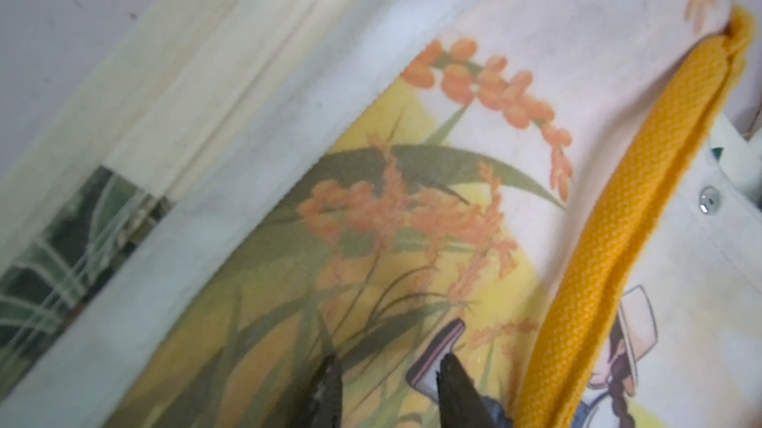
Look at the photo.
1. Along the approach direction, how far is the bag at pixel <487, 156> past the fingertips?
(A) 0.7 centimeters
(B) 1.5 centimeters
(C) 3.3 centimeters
C
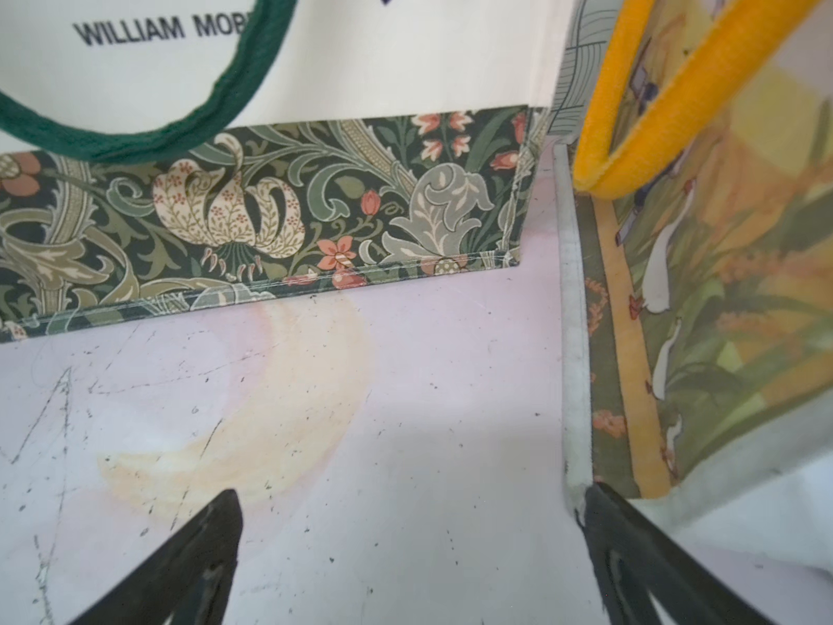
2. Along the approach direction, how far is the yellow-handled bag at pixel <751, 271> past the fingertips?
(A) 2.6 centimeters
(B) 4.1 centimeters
B
